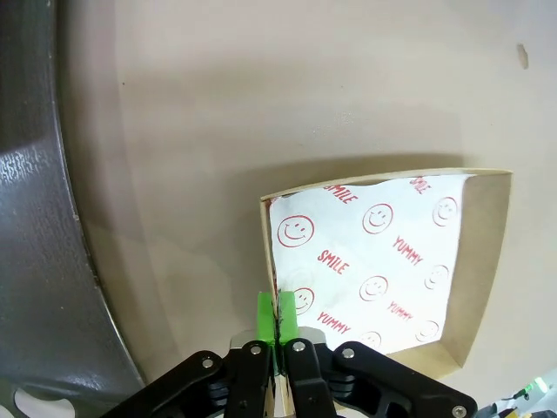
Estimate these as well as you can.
Estimate the camera's range to the empty box at (x=483, y=261). Answer: about 15.7 cm
Tell me the distance from the viewpoint to the point at (x=113, y=201). Answer: about 14.8 cm
Please report the distance between the lens and the point at (x=55, y=166). Answer: about 13.5 cm
Can you tell how far the point at (x=77, y=102) is from the camera? Answer: about 13.0 cm
Work out how far the point at (x=515, y=218) is from the camera's viewpoint. Answer: about 17.2 cm
Roughly how far is the point at (x=396, y=279) from the point at (x=15, y=186) in the actual scene? Answer: about 23.2 cm
What is the depth value of the point at (x=396, y=279)? Answer: about 17.7 cm
